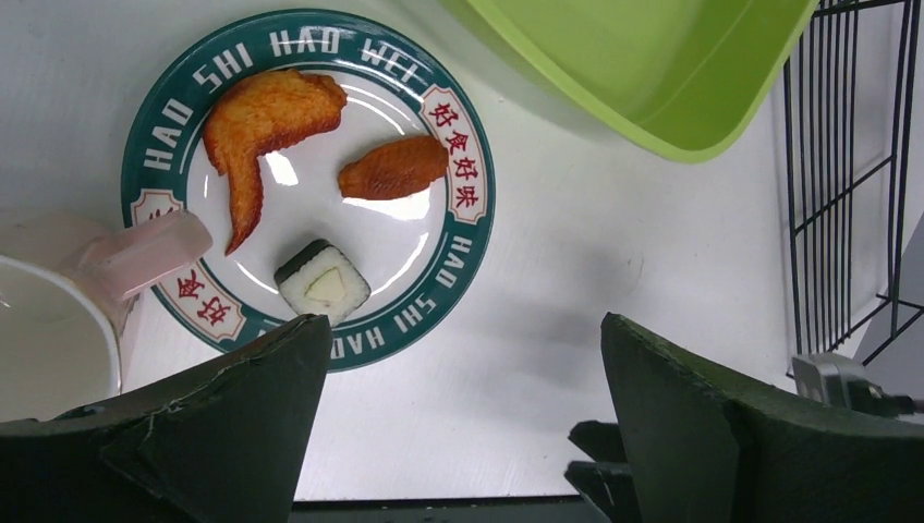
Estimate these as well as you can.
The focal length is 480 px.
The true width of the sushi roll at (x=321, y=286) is 4.0 centimetres.
